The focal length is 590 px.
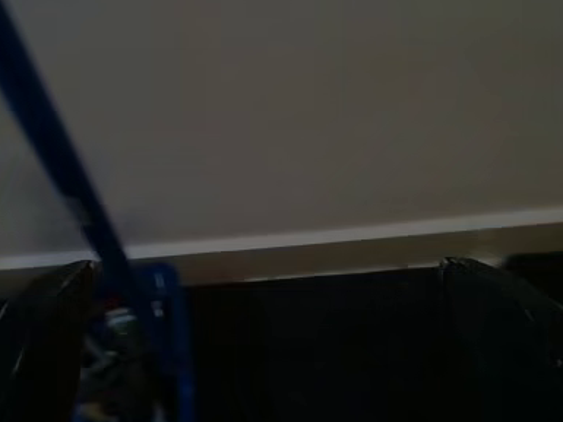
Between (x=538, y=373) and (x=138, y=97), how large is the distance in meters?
0.420

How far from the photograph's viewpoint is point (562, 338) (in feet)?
0.267

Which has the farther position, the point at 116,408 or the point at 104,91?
the point at 116,408

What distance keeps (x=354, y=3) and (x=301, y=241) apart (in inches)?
13.92

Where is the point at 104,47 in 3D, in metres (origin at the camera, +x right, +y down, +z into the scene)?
(-0.127, -0.118, 0.409)

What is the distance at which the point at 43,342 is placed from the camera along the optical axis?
0.079 meters

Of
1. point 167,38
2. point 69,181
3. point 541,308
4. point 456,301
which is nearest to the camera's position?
point 541,308

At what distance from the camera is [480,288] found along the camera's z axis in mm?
101

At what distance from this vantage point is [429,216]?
0.702m

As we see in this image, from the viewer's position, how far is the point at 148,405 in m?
0.653

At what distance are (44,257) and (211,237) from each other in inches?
7.92

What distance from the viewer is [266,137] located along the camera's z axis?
526mm

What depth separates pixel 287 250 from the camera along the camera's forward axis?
2.353ft

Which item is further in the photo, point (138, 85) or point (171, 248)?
point (171, 248)

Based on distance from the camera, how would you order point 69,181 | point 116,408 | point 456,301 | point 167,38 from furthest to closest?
point 116,408
point 167,38
point 69,181
point 456,301

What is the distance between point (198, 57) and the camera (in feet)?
1.416

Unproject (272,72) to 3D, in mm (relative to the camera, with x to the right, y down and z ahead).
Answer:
(-8, -108, 454)

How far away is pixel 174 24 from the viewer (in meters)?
0.401

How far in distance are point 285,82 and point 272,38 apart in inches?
1.92

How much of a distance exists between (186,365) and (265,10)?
362mm

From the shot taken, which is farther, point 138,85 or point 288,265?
point 288,265

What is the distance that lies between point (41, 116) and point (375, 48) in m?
0.275

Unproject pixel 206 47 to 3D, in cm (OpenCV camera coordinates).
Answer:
(-5.5, -12.0, 42.3)
